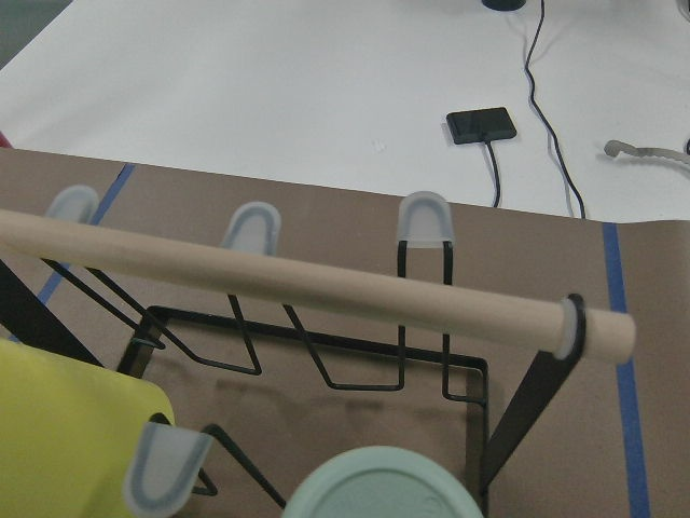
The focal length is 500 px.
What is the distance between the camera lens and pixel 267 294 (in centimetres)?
15.4

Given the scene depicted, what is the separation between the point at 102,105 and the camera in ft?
2.217

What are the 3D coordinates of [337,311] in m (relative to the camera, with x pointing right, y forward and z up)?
(-0.002, 0.153, -0.015)

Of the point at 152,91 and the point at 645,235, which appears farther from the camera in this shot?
the point at 152,91

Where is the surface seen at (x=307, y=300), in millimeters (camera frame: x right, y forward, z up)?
(-11, 152, -12)

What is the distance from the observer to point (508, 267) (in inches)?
14.15

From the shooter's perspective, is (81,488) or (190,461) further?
(81,488)

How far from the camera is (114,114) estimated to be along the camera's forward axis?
66.1cm

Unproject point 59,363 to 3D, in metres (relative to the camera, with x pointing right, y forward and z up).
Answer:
(-0.105, 0.183, -0.037)

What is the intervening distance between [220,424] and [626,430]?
239 millimetres

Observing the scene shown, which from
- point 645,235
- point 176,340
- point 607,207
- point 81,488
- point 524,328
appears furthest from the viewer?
point 607,207

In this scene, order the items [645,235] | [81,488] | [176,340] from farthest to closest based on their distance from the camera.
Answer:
[645,235] → [176,340] → [81,488]

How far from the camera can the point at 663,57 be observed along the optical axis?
672 millimetres

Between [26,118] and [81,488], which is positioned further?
[26,118]

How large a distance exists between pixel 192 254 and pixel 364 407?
18.5 cm

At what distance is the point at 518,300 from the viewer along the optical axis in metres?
0.141

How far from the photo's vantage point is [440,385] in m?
0.311

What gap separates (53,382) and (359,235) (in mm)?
249

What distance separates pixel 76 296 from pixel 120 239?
242 millimetres

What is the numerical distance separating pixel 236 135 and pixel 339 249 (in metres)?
0.313

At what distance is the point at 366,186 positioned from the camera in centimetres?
55.9

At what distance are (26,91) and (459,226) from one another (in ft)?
2.178

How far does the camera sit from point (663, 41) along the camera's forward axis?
69.5cm
